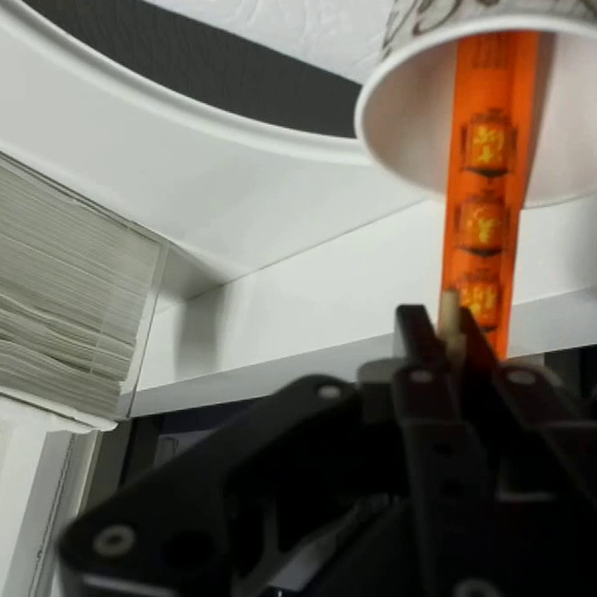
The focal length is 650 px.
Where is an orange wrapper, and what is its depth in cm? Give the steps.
Position in the image: (497, 62)
Edges: (446, 190), (524, 195)
Size in pixels = √((524 − 446)² + (195 − 190)²) = 78 px
Actual size ≈ 2.6 cm
Distance = focal length × actual size ÷ size in pixels = 650 × 2.6 ÷ 78 = 21.7 cm
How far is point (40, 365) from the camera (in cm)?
52.6
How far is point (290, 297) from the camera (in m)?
0.61
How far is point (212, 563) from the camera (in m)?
0.09
